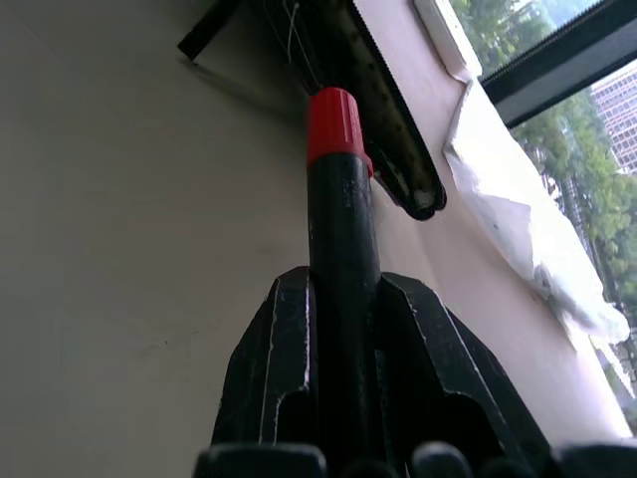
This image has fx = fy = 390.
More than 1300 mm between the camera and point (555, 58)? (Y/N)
N
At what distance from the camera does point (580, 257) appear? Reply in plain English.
Its depth is about 513 mm.
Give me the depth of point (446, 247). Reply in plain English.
Close to 343 mm.
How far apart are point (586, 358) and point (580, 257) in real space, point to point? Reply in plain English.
Close to 142 mm.
